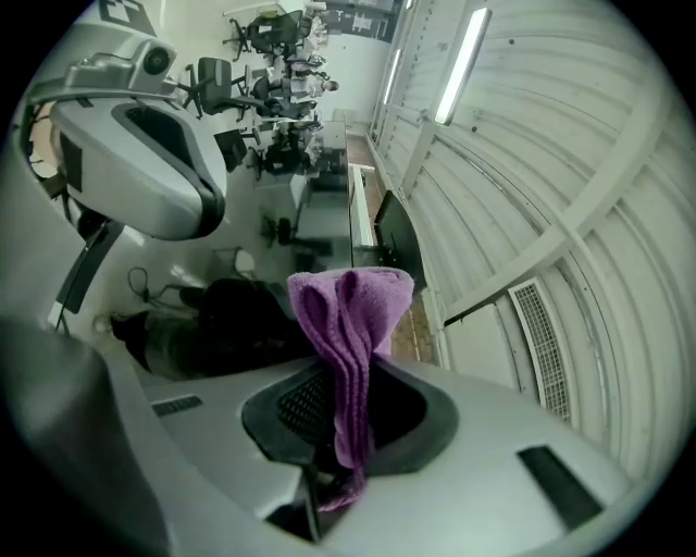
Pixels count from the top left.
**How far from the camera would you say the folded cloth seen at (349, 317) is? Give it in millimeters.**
Looks like 90 millimeters.

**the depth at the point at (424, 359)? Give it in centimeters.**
109.3 centimeters, roughly.

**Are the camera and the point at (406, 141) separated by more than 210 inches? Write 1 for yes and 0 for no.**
0

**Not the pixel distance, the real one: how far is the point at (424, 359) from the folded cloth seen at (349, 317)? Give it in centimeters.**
Straight line: 129.3 centimeters.

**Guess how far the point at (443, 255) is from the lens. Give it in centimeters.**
Roughly 161.9 centimeters from the viewpoint.

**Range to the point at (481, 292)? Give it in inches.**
Approximately 36.0 inches.

